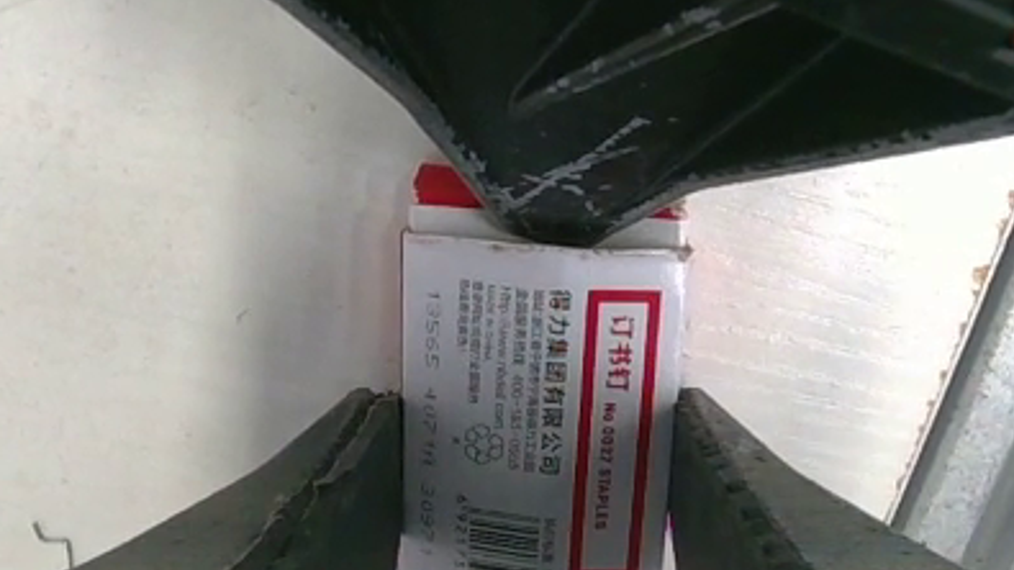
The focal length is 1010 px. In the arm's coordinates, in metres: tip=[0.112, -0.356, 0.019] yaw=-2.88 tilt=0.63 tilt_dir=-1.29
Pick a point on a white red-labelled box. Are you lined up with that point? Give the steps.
White red-labelled box: at (540, 363)
Spot straight below the gripper: (533, 407)
Offset right in the image ≈ 0.002 m
Offset up in the image ≈ 0.011 m
Image right, in the arm's axes = (cos(yaw), sin(yaw)) = (cos(-2.88), sin(-2.88)) = (-0.966, -0.259)
Image up, in the arm's axes = (-sin(yaw), cos(yaw)) = (0.259, -0.966)
Move = offset right · image right + offset up · image up = 0.002 · (-0.966, -0.259) + 0.011 · (0.259, -0.966) = (0.001, -0.011) m
Goal = tip + move = (0.112, -0.356) + (0.001, -0.011) = (0.113, -0.367) m
Length of the move = √(0.001² + (-0.011)²) = 0.011 m
Lined up (within 0.02 m)? 0.011 < 0.02, so yes
